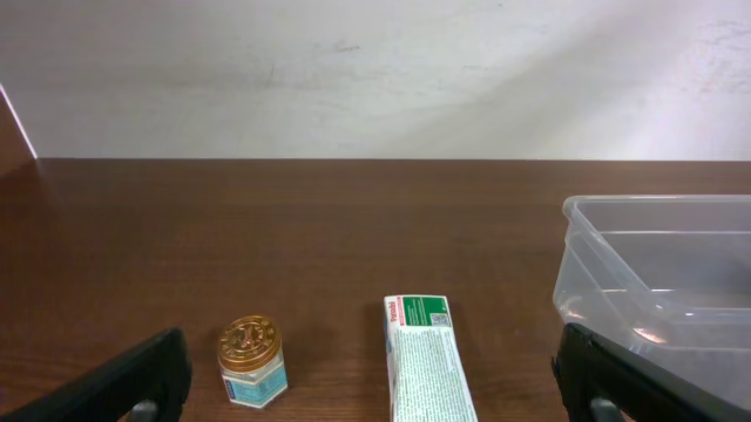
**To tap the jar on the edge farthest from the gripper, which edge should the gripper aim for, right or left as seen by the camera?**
left

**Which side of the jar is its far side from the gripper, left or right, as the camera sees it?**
left

